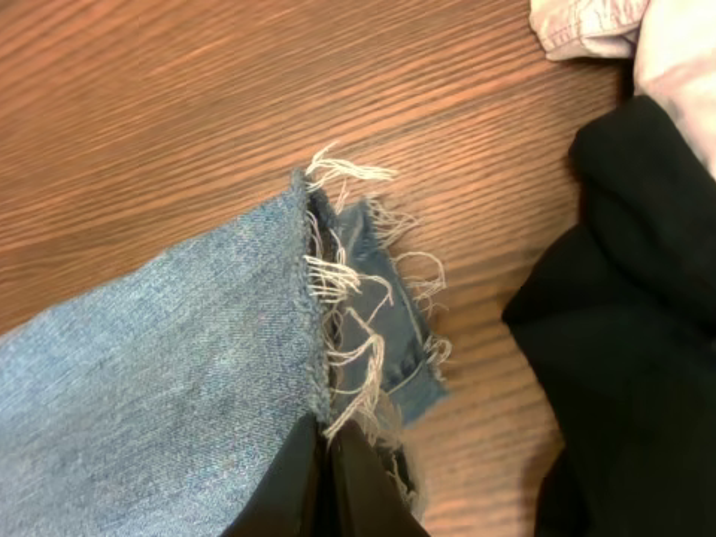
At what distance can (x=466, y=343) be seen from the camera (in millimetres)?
266

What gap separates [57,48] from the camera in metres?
0.294

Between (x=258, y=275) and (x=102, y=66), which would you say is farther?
(x=102, y=66)

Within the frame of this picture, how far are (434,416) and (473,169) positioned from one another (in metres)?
0.136

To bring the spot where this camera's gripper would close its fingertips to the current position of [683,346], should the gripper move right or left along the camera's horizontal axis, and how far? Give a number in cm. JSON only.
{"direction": "right", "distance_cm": 13.7}

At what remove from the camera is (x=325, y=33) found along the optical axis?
271mm

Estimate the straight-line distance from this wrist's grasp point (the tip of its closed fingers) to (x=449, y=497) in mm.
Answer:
205

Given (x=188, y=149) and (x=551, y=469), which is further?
(x=188, y=149)

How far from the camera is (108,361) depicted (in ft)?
0.933

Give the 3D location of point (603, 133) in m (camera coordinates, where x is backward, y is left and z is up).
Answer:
(-0.212, -0.104, 0.057)

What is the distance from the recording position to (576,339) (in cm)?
23.0

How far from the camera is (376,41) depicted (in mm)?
268

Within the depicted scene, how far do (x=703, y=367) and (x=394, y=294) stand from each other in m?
0.132

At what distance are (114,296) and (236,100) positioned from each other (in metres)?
0.140

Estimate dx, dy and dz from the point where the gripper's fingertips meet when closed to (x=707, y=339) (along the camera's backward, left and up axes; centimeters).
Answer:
(-9.9, -14.1, 0.7)

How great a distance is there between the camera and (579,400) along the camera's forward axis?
232 mm

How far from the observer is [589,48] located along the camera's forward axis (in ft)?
0.763

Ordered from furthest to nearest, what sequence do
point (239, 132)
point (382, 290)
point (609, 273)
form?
point (239, 132)
point (382, 290)
point (609, 273)

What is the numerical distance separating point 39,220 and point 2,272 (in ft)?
0.148

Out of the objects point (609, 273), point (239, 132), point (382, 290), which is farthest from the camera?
point (239, 132)

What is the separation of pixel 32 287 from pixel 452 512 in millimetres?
293

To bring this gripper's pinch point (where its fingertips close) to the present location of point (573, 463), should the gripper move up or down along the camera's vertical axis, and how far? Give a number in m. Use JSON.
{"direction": "down", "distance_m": 0.055}

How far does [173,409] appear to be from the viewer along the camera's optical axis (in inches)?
10.36

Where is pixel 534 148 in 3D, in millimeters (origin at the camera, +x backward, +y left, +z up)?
(-258, -92, 63)

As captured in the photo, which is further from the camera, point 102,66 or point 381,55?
point 102,66

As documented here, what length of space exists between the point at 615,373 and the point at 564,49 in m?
0.155

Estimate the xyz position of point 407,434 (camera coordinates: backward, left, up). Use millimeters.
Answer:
(-271, -27, -92)
